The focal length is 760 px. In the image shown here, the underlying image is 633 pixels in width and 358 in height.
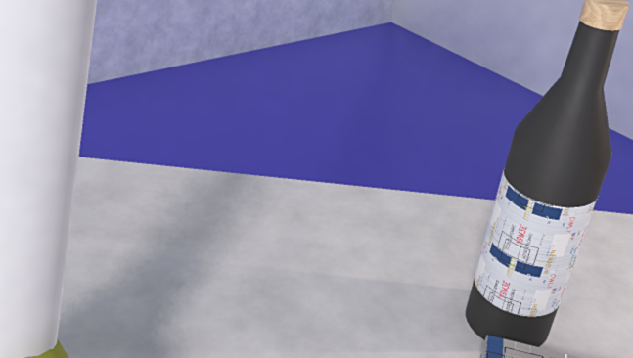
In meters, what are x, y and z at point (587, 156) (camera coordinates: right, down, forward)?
(0.200, -0.017, 0.554)

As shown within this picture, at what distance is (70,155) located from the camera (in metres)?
0.37

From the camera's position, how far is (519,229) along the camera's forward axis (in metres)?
0.59

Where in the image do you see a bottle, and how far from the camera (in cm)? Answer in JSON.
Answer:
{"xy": [548, 189], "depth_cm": 56.8}

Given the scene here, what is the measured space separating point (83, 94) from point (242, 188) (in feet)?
1.51

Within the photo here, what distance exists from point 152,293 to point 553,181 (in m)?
0.35

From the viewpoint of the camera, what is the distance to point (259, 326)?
2.120ft

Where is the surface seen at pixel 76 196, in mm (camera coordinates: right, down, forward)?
(-241, 17, 778)

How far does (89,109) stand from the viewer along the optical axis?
8.980 feet

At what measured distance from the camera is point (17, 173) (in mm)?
354

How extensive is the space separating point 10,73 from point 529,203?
39.3 cm

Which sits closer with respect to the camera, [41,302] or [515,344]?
[41,302]

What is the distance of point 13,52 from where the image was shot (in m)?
0.33

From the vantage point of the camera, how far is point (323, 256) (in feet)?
2.42

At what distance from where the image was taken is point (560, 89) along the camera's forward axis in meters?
0.56

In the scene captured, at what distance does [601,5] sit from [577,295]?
318 mm
